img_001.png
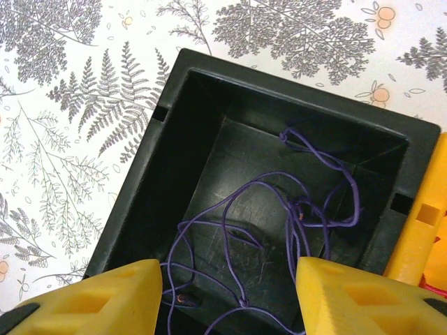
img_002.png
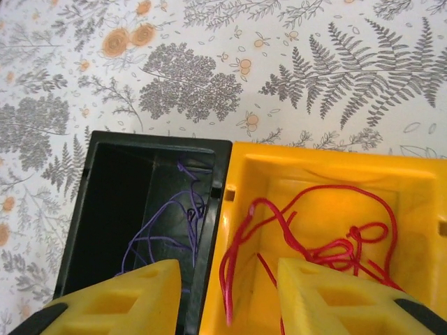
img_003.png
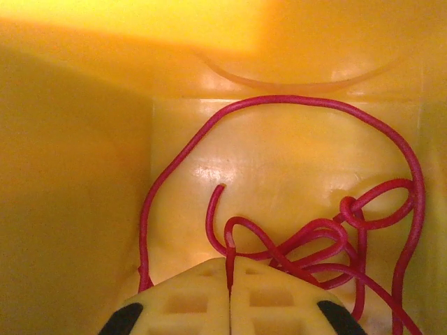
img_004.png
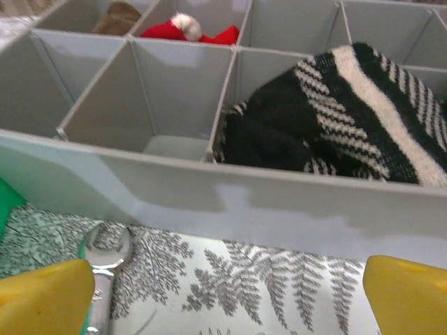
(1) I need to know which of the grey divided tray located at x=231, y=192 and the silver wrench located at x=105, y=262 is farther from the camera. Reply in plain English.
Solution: The silver wrench is deeper.
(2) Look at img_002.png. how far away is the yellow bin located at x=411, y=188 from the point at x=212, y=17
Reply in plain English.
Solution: 25.5 centimetres or so.
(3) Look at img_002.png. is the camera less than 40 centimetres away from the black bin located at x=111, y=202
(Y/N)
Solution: Y.
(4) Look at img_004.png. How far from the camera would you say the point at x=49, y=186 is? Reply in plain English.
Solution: Estimated at 13.9 centimetres.
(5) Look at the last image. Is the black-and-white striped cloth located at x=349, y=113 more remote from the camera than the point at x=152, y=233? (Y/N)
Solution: N.
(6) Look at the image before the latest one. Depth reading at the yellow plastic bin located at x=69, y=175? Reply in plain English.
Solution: 7.2 centimetres from the camera.
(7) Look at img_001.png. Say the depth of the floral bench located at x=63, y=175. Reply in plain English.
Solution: 23.2 centimetres from the camera.
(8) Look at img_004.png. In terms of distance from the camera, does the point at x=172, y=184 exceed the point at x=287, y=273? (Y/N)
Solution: N.
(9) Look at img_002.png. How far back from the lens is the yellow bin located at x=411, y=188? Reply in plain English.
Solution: 16.0 centimetres or so.
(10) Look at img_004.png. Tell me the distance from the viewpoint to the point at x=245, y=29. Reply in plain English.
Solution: It's 16.5 centimetres away.
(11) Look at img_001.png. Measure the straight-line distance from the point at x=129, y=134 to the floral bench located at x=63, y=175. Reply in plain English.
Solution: The distance is about 7.0 centimetres.
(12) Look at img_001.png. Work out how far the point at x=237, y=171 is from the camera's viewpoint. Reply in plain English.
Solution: The camera is 19.8 centimetres from the point at x=237, y=171.
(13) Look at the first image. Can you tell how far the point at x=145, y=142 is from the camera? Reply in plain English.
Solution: Approximately 13.2 centimetres.
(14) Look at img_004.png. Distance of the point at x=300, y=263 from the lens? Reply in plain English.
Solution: It's about 15.5 centimetres away.
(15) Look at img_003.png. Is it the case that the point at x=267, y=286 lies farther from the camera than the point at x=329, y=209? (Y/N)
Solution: N.
